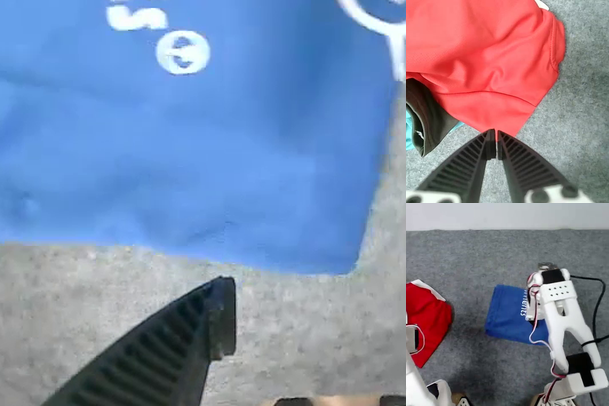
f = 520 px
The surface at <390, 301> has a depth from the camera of 225 mm.
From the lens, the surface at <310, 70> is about 170 mm away.
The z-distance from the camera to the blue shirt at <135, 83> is 181 mm.
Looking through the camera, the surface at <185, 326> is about 113 mm away.
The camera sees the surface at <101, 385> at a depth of 93 mm.
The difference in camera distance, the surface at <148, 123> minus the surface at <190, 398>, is 85 mm.
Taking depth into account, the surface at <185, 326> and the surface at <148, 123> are 94 mm apart.
